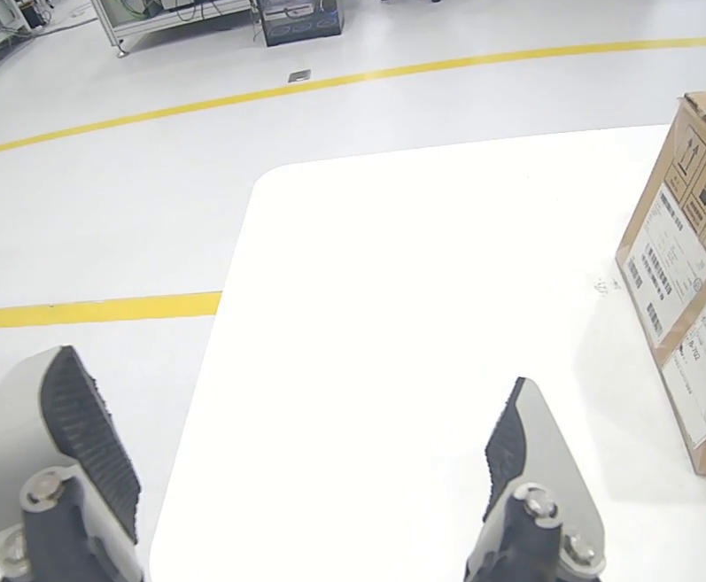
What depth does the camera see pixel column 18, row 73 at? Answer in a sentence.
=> The distance from the camera to pixel column 18, row 73 is 336.5 centimeters.
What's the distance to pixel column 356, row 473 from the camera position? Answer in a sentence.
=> Measured from the camera, pixel column 356, row 473 is 33.9 centimeters away.
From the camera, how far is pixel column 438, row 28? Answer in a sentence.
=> Along the camera's viewing axis, pixel column 438, row 28 is 260.9 centimeters out.
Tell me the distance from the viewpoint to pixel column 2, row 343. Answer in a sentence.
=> Looking through the camera, pixel column 2, row 343 is about 132.9 centimeters away.
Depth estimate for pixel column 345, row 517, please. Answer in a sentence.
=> The distance from the camera to pixel column 345, row 517 is 31.4 centimeters.
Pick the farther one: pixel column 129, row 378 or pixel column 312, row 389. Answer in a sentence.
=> Of pixel column 129, row 378 and pixel column 312, row 389, the more remote from the camera is pixel column 129, row 378.
